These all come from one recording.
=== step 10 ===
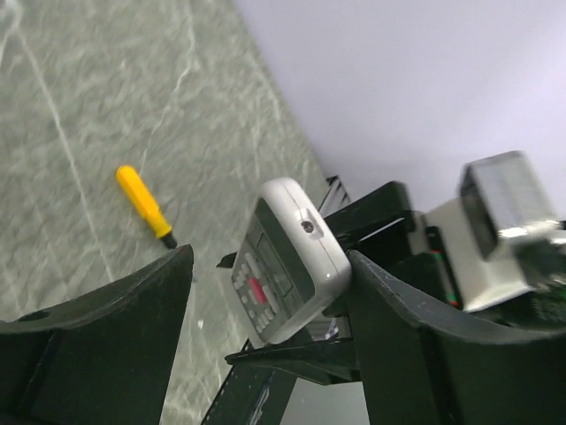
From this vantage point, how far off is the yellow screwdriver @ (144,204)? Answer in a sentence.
It's 0.358 m away.
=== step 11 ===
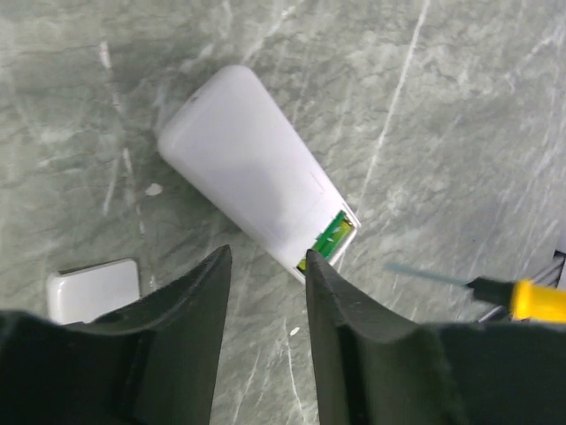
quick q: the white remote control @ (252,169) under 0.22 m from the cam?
yes
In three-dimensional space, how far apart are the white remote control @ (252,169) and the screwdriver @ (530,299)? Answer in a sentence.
It's about 0.139 m.
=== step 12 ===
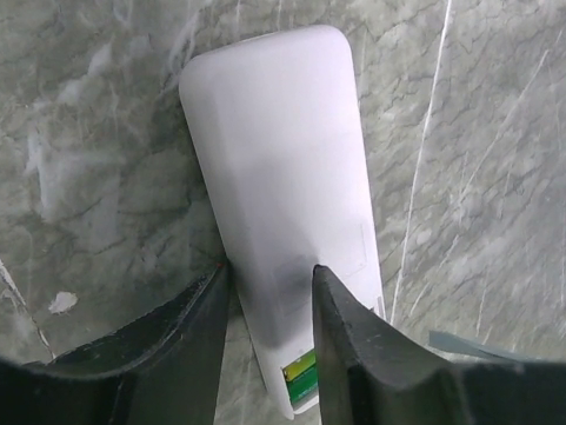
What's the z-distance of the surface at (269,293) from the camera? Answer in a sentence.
I'd say 0.147 m.
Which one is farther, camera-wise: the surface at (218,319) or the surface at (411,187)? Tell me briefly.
Looks like the surface at (411,187).
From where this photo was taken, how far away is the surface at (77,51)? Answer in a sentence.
It's roughly 0.114 m from the lens.
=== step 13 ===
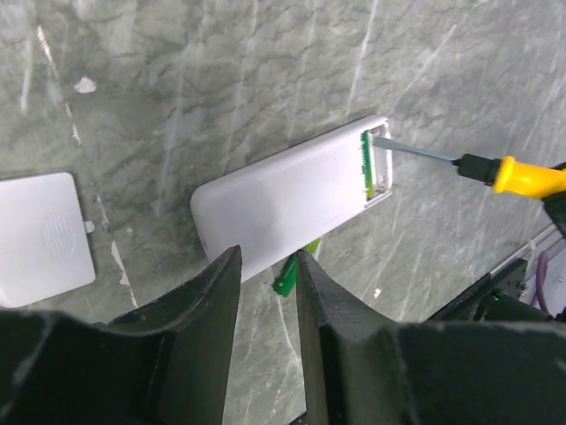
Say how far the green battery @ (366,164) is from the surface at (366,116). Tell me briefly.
Estimated: 0.033 m.
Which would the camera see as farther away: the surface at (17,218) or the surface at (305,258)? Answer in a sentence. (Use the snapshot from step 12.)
The surface at (305,258) lies farther out.
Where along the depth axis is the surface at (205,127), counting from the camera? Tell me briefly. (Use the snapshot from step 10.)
Around 0.475 m.
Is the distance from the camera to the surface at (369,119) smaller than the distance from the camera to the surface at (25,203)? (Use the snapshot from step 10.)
no
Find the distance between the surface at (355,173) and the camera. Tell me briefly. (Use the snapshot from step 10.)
Roughly 0.744 m from the viewpoint.
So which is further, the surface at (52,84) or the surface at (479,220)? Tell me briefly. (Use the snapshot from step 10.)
The surface at (52,84).
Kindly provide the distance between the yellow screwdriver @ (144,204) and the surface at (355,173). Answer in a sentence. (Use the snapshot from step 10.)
They're about 0.496 m apart.
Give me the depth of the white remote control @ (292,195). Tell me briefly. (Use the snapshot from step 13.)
Maybe 0.183 m.
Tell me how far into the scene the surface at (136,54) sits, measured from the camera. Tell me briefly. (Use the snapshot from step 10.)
Maybe 0.408 m.
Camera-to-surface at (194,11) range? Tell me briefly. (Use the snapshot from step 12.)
0.128 m from the camera.
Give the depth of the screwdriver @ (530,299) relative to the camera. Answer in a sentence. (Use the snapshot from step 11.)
It's 0.152 m away.
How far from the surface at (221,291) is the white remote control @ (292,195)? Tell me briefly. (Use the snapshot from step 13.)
About 0.093 m, straight-line.
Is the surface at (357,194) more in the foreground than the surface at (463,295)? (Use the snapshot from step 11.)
yes
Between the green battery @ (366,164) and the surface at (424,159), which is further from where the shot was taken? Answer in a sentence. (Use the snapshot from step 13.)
The surface at (424,159) lies farther out.
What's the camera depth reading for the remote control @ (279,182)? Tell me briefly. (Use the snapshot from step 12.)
Maybe 0.137 m.
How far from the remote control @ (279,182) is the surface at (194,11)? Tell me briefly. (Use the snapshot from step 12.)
Around 0.053 m, point to point.
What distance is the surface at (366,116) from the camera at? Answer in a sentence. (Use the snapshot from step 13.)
The surface at (366,116) sits about 0.220 m away.
